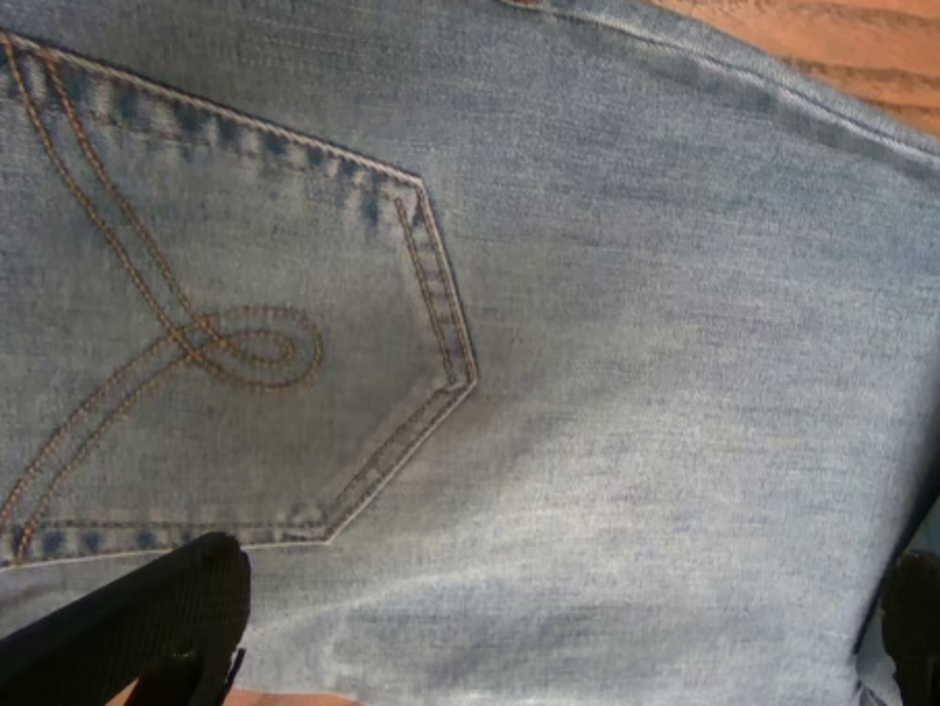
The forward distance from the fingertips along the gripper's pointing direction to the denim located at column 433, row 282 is 108 millimetres.
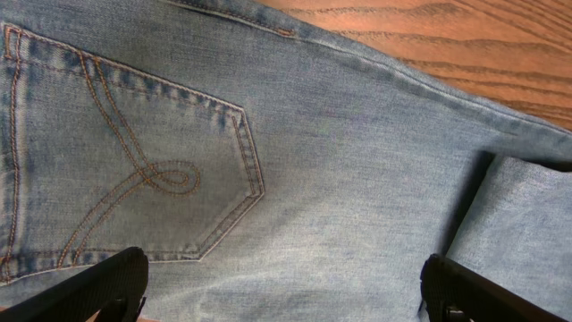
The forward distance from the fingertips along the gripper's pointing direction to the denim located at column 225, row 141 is 108 millimetres.
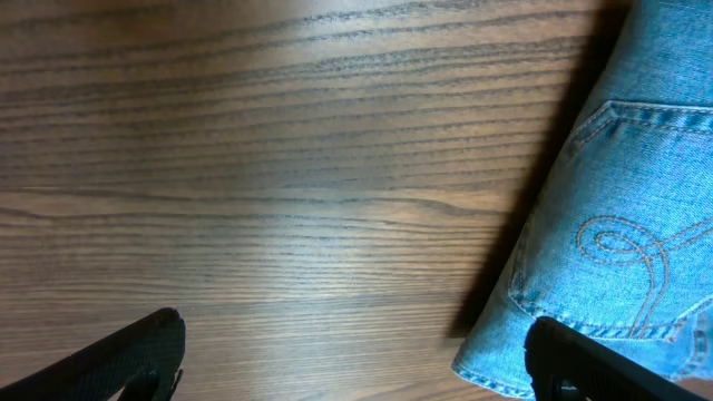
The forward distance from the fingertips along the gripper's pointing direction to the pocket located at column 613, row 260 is 77 millimetres.
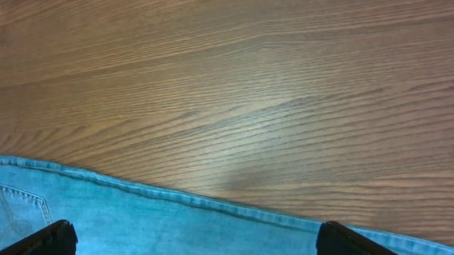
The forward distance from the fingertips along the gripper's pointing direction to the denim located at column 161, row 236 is 219 millimetres.
